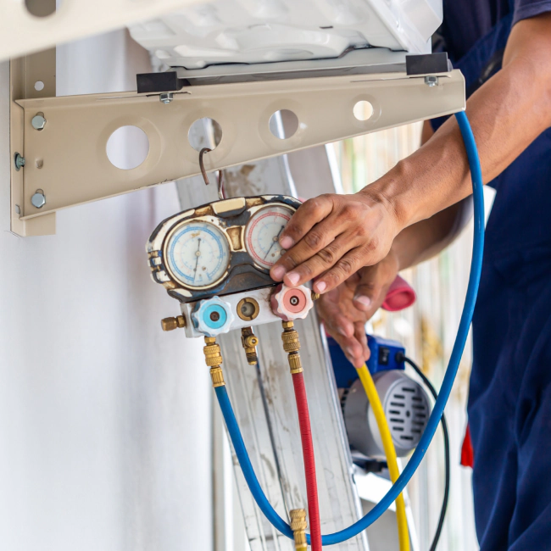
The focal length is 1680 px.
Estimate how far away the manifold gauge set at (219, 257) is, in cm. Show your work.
Edges: (166, 289), (308, 290)
Physical size ≈ 14.4 cm
Size in the image = √((308 - 166)² + (290 - 289)²) = 142 px
Depth = focal length × physical size / size in the image = 1680 × 14.4 / 142 = 170.4 cm
